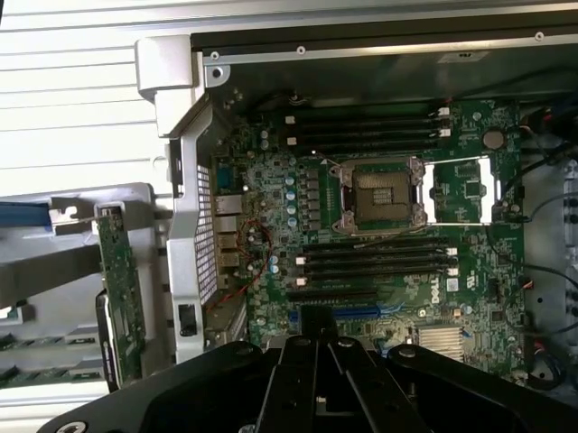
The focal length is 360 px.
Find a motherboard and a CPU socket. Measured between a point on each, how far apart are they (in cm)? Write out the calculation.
Motherboard: at (358, 211), depth: about 35.4 cm
CPU socket: at (382, 194), depth: about 35.4 cm
Difference across the image: about 3.0 cm
Depth difference = 35.4 - 35.4 = 0.0 cm
Distance = sqrt(difference across the image^2 + depth difference^2) = sqrt(3.0^2 + 0.0^2) = 3.0 cm
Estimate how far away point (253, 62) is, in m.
0.205
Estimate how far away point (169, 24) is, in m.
0.371
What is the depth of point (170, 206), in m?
0.381
